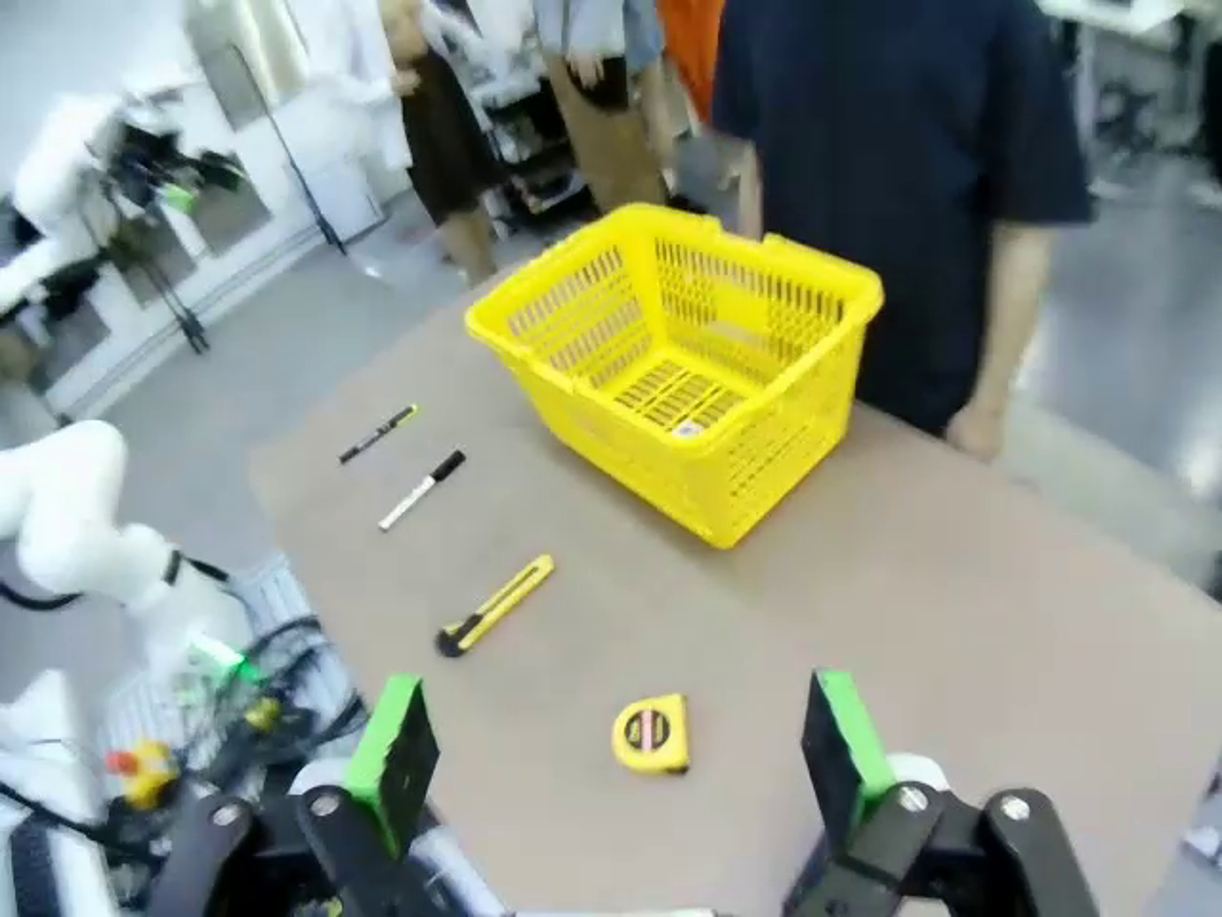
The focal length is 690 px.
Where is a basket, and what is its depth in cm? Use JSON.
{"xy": [678, 365], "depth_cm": 83.7}
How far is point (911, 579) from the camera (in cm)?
56.9
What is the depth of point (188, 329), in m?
3.33
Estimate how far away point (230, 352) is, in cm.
326.3
